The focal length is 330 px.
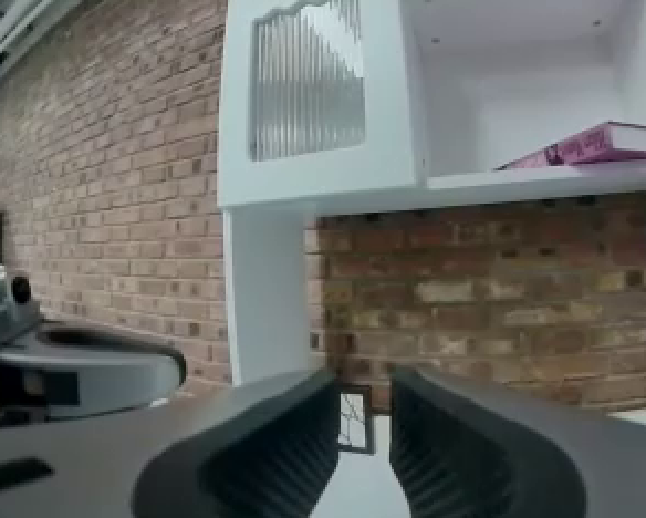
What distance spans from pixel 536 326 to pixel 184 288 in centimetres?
91.4

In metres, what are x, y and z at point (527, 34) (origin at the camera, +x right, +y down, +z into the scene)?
(0.378, -0.416, 0.466)

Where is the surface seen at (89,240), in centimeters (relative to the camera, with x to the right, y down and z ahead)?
(-90.5, -5.0, 118.9)

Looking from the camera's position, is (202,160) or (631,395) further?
(202,160)

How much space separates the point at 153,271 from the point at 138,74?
2.353 feet

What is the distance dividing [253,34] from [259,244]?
0.348 metres

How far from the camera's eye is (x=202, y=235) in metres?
0.933

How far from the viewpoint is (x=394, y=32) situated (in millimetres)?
363

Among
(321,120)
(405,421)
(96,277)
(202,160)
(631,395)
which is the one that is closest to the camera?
(405,421)

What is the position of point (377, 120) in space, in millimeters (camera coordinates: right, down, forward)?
(64, -169, 382)

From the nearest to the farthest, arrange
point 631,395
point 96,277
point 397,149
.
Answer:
point 397,149 → point 631,395 → point 96,277

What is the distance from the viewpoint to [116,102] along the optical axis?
110.8 centimetres

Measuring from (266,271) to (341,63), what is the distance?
0.362 meters

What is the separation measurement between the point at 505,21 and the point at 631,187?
1.211 ft

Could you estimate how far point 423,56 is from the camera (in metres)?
0.586

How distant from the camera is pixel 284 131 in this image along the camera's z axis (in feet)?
1.485

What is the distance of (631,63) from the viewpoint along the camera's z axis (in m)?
0.360

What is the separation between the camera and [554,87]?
0.489 m

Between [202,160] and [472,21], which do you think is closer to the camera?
[472,21]

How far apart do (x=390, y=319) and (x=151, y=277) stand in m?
0.762

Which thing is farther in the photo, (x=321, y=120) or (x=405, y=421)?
(x=321, y=120)

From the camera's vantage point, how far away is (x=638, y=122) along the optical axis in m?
0.388

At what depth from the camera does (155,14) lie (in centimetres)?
102.5
